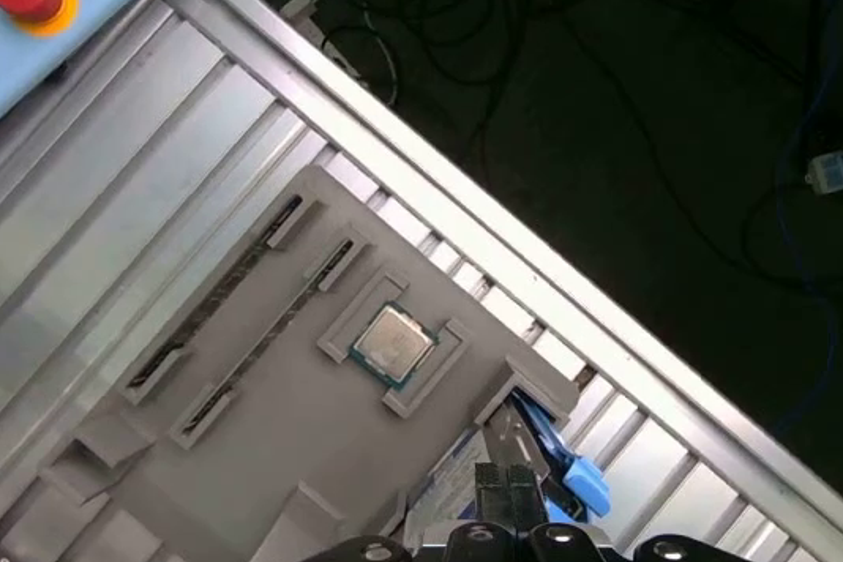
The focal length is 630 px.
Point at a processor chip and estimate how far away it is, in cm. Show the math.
Pixel: (395, 343)
Edge pixels: (373, 371), (414, 319)
Apparent size = √((414 - 373)² + (371 - 319)²) = 66 px
Physical size ≈ 3.6 cm
Depth = focal length · physical size / apparent size = 630 · 3.6 / 66 = 34.4 cm
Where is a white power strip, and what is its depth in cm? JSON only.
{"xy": [832, 169], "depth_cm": 120.8}
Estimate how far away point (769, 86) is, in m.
1.214
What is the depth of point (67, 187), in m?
0.357
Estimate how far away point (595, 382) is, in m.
0.365
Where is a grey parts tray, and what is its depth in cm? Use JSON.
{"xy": [250, 438], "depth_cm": 35.0}
